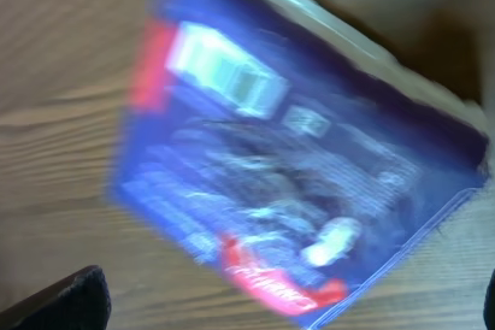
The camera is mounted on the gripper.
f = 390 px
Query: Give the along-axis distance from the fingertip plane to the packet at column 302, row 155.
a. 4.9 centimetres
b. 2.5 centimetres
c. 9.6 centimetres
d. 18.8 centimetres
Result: a
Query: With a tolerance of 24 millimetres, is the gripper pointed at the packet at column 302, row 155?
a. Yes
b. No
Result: a
